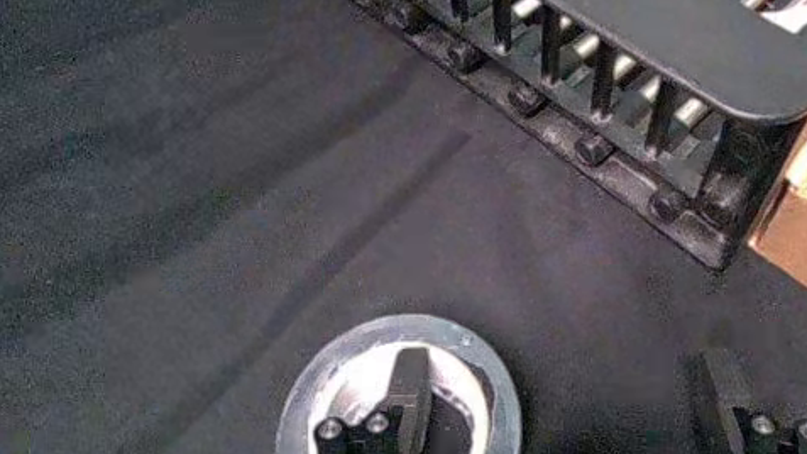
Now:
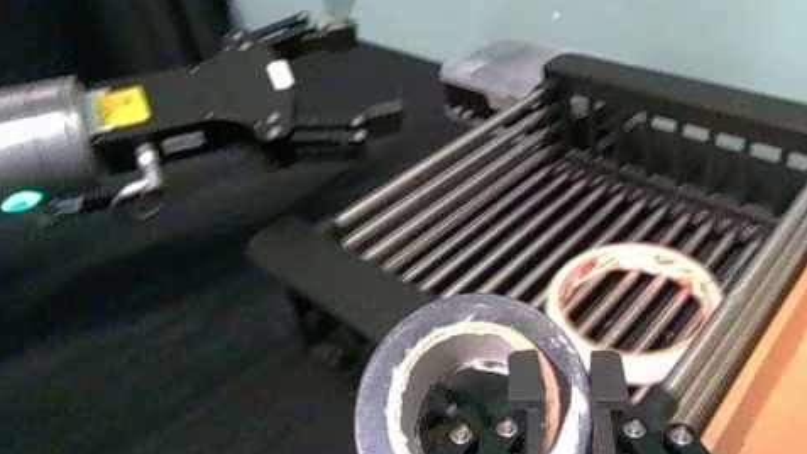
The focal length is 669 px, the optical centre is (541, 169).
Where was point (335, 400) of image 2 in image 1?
[349, 31]
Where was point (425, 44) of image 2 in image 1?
out of view
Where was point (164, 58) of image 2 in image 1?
out of view
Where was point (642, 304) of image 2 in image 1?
out of view
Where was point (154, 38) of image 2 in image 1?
out of view
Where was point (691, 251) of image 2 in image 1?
out of view
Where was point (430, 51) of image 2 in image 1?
out of view
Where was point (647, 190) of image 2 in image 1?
out of view
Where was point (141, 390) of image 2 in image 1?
out of view
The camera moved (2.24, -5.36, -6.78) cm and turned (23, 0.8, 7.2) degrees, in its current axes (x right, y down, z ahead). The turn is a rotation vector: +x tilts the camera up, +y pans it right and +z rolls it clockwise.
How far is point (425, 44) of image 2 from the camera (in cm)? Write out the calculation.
Match in image 1: out of view, so can't triangulate
Depth by eye ≈ 73.6 cm
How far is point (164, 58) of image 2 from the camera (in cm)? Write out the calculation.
Match in image 1: out of view, so can't triangulate
Depth by eye ≈ 91.6 cm
